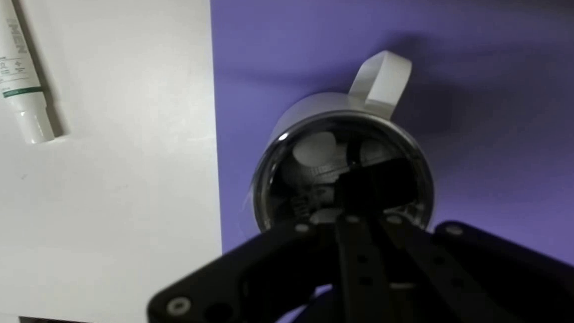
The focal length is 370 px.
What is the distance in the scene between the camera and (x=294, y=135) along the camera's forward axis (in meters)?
0.168

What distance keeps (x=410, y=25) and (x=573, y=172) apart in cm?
15.9

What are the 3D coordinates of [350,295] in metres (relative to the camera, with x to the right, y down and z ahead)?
(0.014, 0.030, 0.082)

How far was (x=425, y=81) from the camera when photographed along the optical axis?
0.251m

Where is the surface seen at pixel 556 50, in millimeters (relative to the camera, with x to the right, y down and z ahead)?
(177, -73, 241)

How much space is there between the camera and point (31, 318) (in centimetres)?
32.7

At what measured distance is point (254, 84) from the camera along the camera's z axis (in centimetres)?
25.7

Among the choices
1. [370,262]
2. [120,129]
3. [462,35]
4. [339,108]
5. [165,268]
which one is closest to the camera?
[370,262]

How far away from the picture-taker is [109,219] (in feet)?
0.957

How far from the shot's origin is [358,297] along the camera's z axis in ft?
0.269

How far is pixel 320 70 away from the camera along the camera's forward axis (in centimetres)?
25.2

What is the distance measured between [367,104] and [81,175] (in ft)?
0.749

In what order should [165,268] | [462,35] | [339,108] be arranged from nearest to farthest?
[339,108] → [462,35] → [165,268]

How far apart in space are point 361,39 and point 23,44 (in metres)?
0.229

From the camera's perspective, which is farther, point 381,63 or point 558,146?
point 558,146

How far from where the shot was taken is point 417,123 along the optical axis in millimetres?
259

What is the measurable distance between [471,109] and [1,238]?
1.244ft

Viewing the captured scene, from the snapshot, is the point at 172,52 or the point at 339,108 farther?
the point at 172,52

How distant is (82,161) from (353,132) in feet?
0.709

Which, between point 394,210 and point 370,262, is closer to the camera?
point 370,262

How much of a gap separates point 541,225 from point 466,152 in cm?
8.4

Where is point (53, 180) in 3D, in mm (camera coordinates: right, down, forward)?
(-182, 15, 285)

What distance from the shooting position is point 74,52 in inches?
10.09
